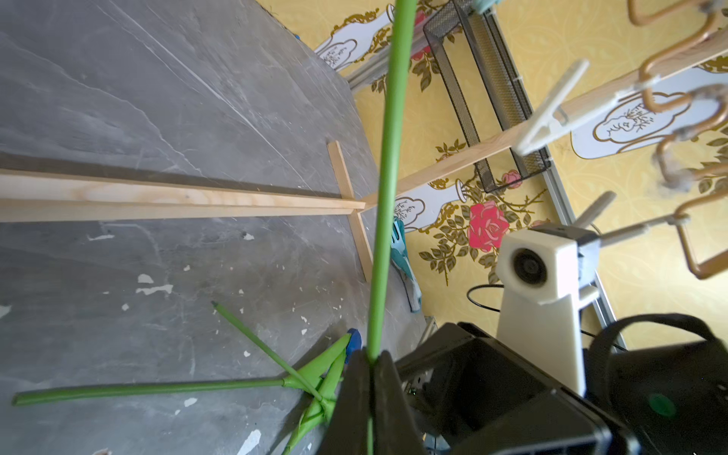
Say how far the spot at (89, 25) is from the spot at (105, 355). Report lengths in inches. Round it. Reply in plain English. The actual distance between the spot at (89, 25) and the spot at (105, 355) is close to 10 in.
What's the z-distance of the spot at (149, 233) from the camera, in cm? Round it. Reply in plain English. Along the camera's viewing axis, the spot at (149, 233) is 21 cm out.
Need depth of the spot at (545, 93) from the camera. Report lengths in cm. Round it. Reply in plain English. The spot at (545, 93) lies at roughly 63 cm from the camera.
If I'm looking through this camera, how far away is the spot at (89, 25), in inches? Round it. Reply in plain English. The spot at (89, 25) has a depth from the camera of 8 in.
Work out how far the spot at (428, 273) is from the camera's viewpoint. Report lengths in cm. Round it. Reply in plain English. From the lens, the spot at (428, 273) is about 77 cm away.
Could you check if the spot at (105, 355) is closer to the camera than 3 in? no
